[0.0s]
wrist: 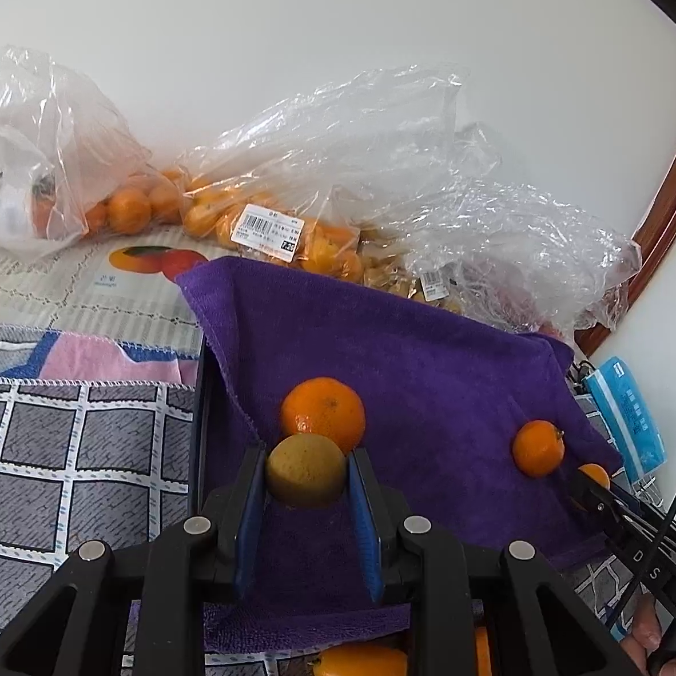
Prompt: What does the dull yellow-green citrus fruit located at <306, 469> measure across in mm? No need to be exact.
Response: 25

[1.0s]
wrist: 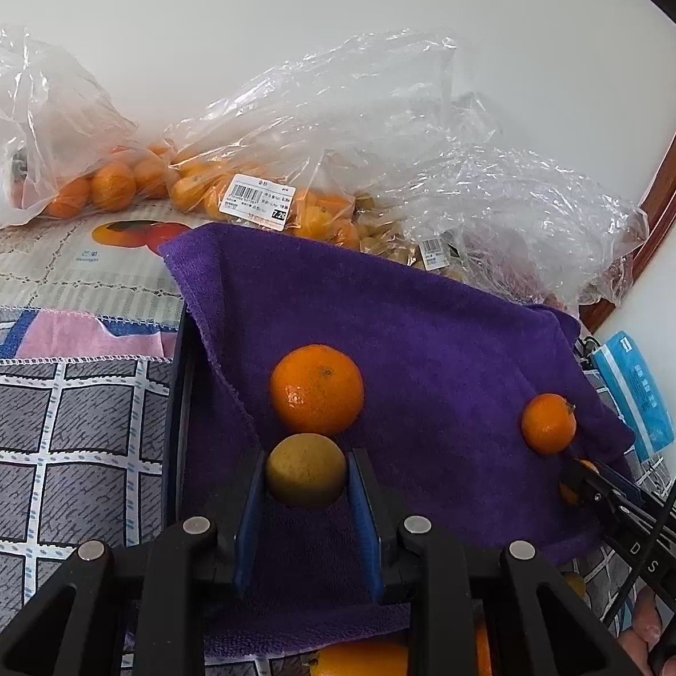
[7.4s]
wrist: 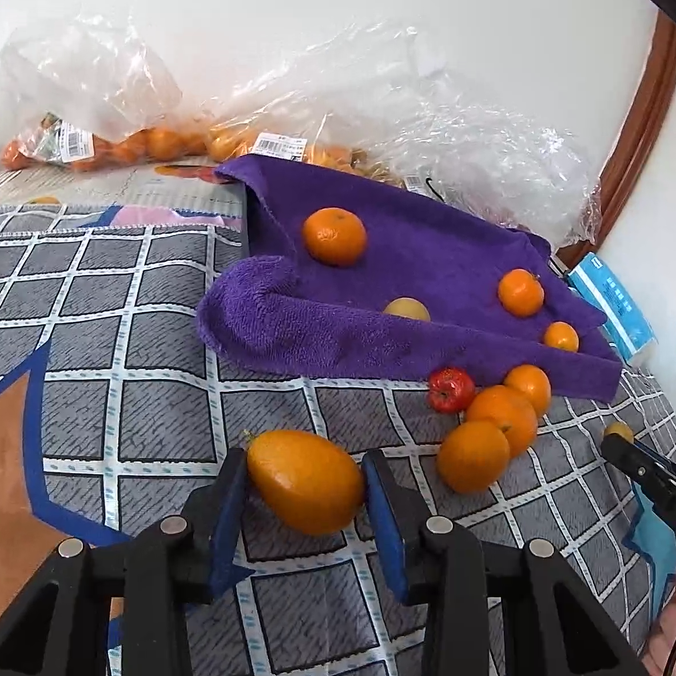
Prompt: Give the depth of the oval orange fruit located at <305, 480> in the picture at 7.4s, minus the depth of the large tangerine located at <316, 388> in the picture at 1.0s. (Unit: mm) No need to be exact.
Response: -41

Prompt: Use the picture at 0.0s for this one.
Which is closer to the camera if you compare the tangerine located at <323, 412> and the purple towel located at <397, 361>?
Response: tangerine

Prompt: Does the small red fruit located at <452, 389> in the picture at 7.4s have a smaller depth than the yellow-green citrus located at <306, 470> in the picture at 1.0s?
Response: No.

